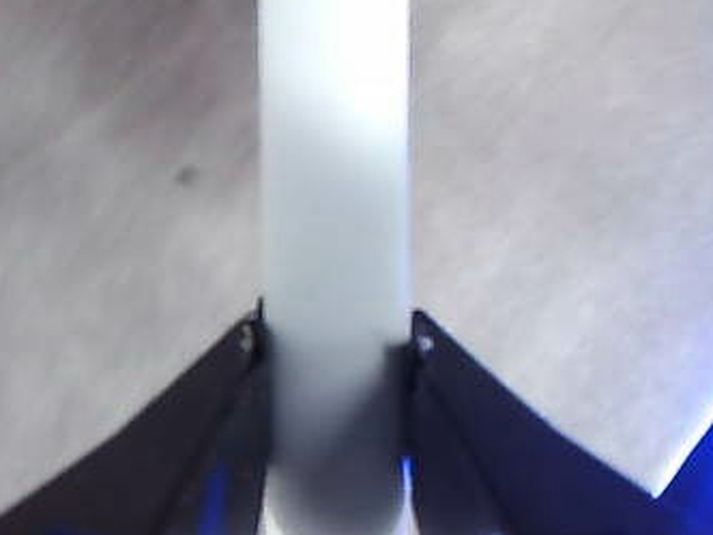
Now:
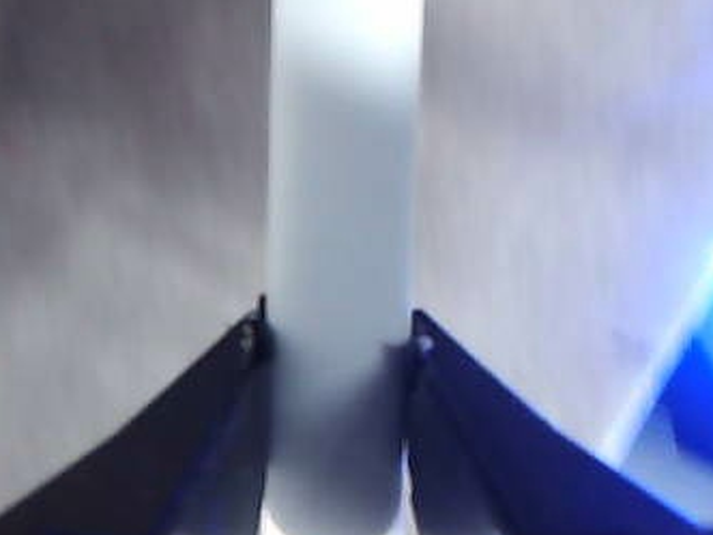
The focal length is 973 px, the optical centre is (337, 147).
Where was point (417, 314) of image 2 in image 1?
on the gripper
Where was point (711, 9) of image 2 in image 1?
out of view
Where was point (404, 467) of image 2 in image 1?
moved
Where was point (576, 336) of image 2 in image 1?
out of view
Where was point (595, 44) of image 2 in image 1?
out of view
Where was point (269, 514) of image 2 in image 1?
moved
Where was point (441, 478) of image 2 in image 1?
on the gripper
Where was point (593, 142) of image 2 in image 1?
out of view
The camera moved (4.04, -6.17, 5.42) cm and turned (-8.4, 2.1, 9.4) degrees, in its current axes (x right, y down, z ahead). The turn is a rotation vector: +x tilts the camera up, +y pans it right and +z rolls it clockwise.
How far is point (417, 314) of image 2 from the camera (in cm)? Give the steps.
Match in image 1: it moves with the camera, so can't triangulate
Depth ≈ 13.0 cm
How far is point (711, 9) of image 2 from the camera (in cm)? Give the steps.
Match in image 1: out of view, so can't triangulate
Depth ≈ 19.9 cm
